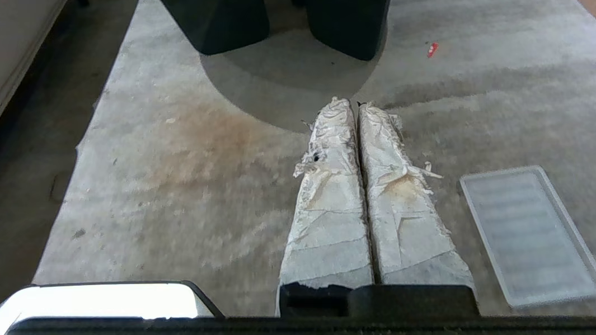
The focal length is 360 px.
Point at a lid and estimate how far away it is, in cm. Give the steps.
Location: (529, 235)
Edges: (508, 169), (561, 302)
Span in pixels = √((561 − 508)² + (302 − 169)²) = 143 px
True span ≈ 27.4 cm
Distance from the camera = focal length × true span ÷ span in pixels = 360 × 27.4 ÷ 143 = 69.0 cm
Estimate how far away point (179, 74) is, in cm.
110.3
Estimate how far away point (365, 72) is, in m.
1.031
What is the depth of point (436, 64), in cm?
102.4
